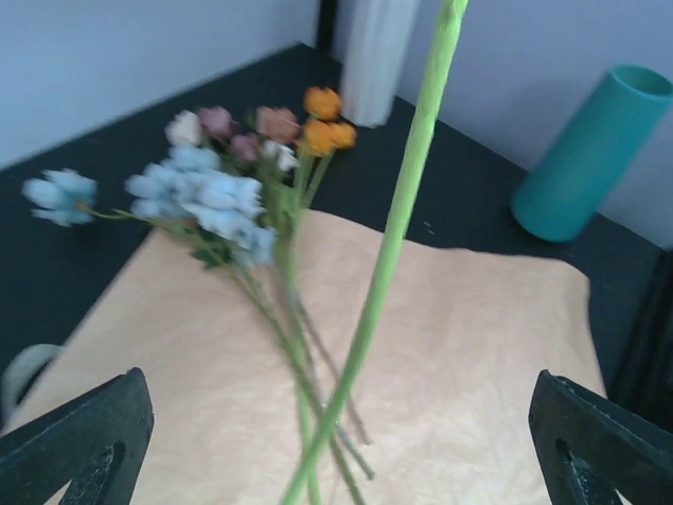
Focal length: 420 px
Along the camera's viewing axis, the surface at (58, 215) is 435 mm out.
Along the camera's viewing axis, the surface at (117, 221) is 487 mm out.
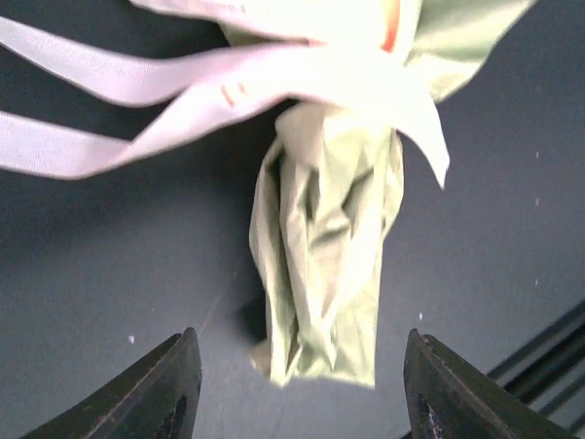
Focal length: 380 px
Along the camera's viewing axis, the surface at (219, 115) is 165 mm out.
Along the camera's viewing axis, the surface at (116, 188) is 186 mm out.
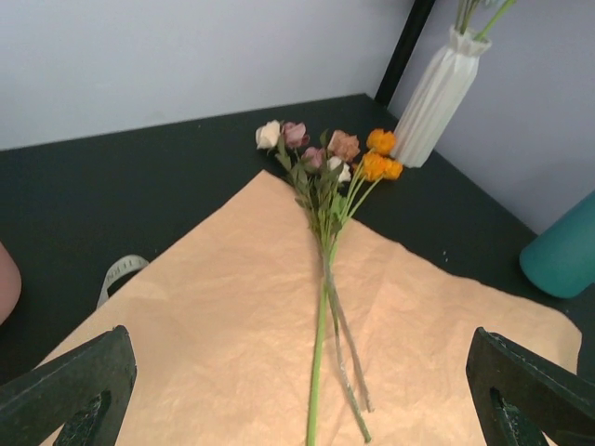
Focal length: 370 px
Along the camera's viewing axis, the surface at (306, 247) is 512 mm out.
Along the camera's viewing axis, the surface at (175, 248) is 454 mm out.
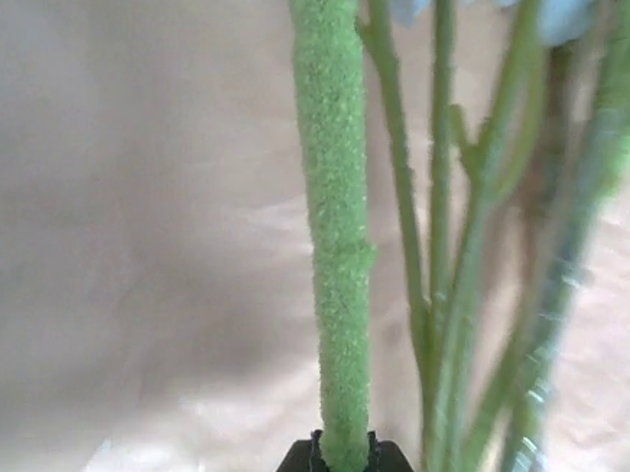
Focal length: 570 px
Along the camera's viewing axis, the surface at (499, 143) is 117 mm out.
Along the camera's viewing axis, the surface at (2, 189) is 92 mm out.
